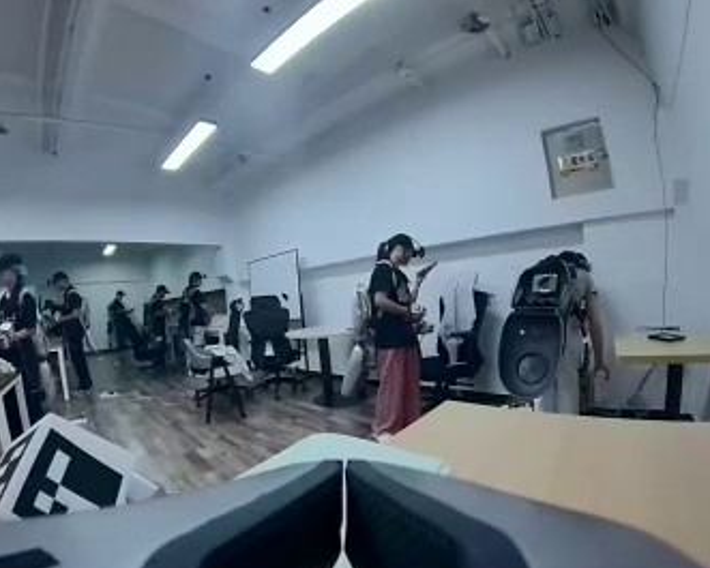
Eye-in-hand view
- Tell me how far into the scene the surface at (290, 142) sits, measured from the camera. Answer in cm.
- Roughly 406.9 cm from the viewpoint.
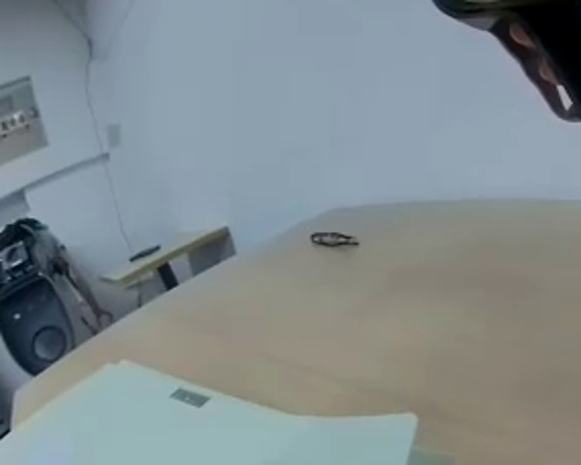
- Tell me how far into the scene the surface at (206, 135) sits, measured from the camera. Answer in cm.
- Roughly 156.6 cm from the viewpoint.
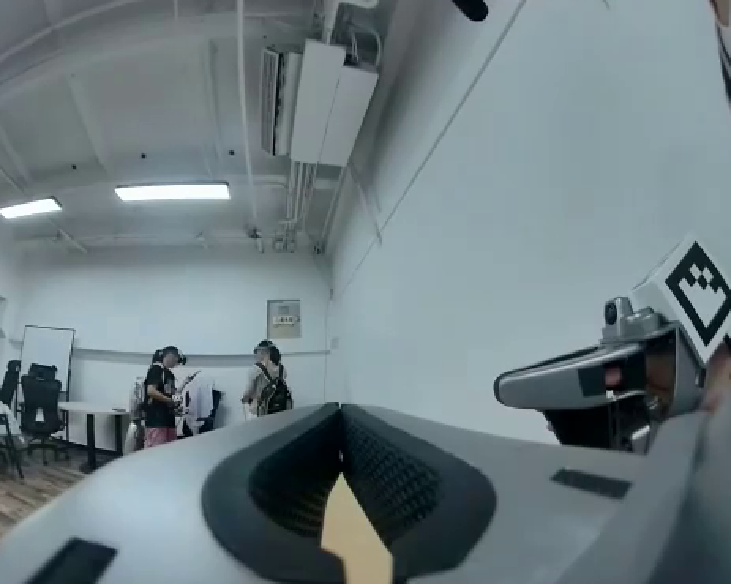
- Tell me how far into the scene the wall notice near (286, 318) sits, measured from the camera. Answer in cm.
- Roughly 326.5 cm from the viewpoint.
